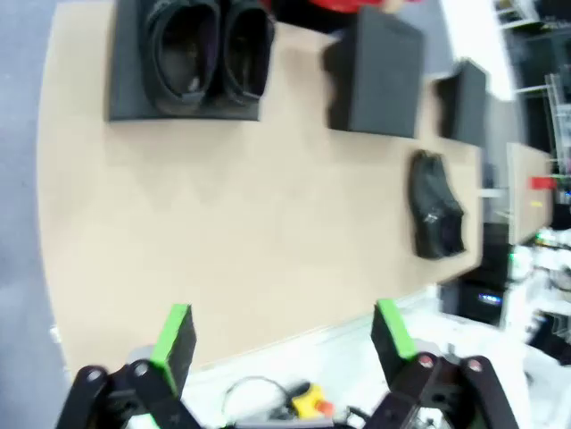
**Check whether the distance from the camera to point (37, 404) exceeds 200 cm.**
No.

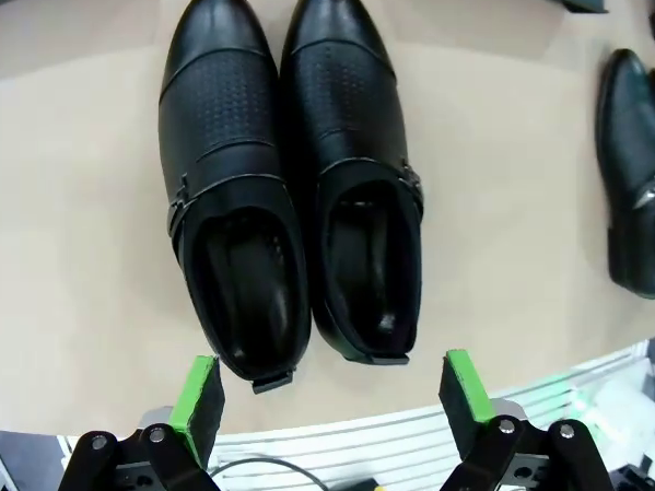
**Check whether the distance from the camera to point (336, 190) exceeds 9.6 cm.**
Yes.

